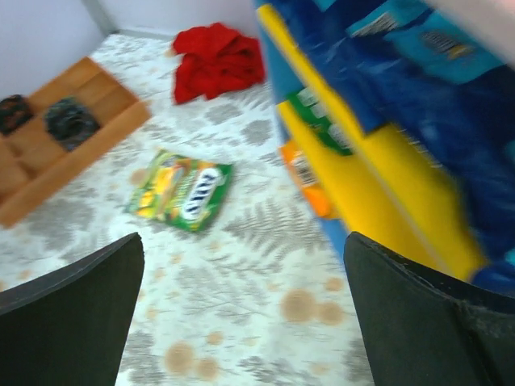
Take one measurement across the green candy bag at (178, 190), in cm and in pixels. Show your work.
Physical size ≈ 12.0 cm
Edge pixels: (169, 224), (189, 157)
Size in the image = √((189 - 169)² + (224 - 157)²) = 70 px
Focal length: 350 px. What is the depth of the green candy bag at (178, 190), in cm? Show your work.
Depth = focal length × physical size / size in the image = 350 × 12.0 / 70 = 60.0 cm
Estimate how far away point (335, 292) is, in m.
0.457
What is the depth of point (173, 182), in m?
0.579
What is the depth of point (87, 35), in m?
0.927
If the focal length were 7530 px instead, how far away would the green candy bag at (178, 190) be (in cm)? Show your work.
Depth = focal length × physical size / size in the image = 7530 × 12.0 / 70 = 1290.9 cm
